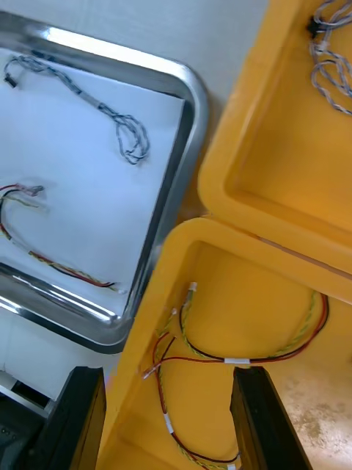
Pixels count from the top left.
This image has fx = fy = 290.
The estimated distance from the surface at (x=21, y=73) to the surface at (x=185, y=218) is 20 cm.
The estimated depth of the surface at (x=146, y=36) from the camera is 23 cm.
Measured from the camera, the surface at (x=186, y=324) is 28 cm away.
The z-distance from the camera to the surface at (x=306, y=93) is 21 cm.
